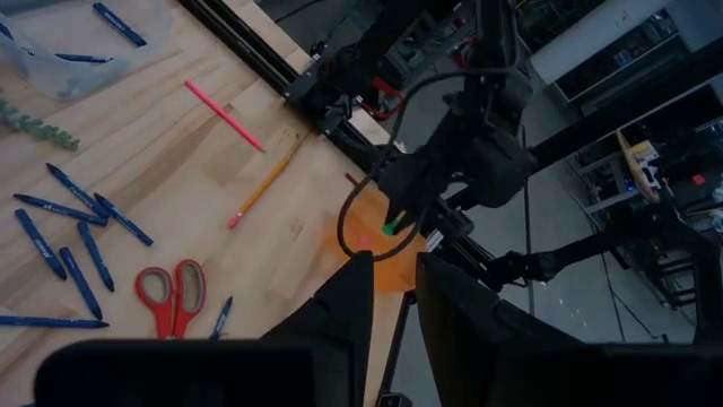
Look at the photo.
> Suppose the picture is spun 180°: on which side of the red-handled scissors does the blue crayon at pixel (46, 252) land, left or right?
right
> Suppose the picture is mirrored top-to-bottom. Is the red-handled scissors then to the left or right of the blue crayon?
right
